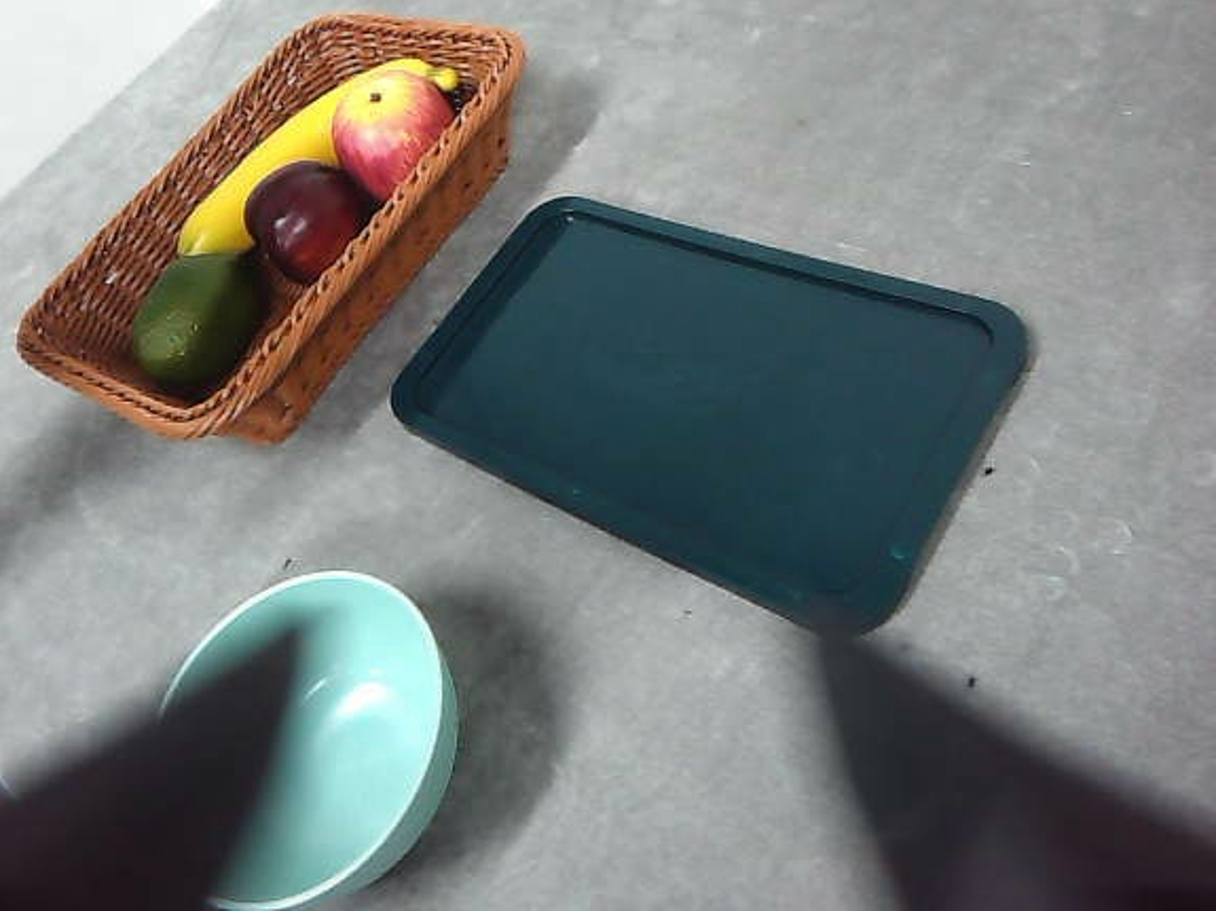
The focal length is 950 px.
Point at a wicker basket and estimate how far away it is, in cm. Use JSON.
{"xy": [77, 328], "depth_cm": 54.4}
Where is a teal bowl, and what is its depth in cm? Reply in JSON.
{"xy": [362, 761], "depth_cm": 38.0}
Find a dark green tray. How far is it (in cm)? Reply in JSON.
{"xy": [762, 413], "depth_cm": 41.1}
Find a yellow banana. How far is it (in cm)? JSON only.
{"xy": [212, 229], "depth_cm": 54.0}
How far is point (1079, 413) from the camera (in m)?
0.369
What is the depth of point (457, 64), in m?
0.557
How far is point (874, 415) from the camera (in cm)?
39.3
